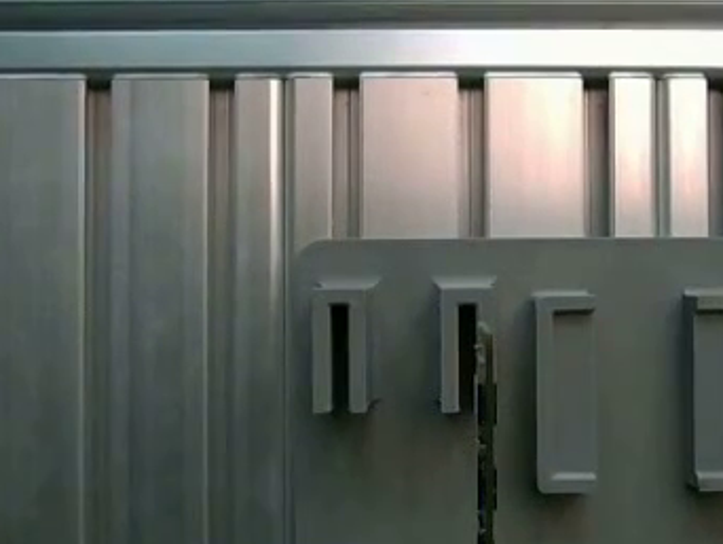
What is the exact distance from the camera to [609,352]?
25.1 centimetres

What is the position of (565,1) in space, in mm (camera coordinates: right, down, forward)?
(64, -84, 256)

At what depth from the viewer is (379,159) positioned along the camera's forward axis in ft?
0.857

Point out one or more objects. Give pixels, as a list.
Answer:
- ram [487, 464]

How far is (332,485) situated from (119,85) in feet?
0.462

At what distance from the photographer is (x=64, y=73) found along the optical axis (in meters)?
0.269

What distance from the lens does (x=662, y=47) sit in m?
0.255

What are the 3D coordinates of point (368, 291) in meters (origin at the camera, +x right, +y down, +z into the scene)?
(0.002, 0.005, 0.241)

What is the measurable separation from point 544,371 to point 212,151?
123mm

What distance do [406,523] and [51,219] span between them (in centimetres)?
14.5

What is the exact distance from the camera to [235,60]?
264 millimetres

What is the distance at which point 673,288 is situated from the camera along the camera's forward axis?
9.82 inches

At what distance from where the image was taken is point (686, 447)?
249mm

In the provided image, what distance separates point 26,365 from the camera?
270 mm

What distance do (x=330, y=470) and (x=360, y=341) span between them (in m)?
0.048
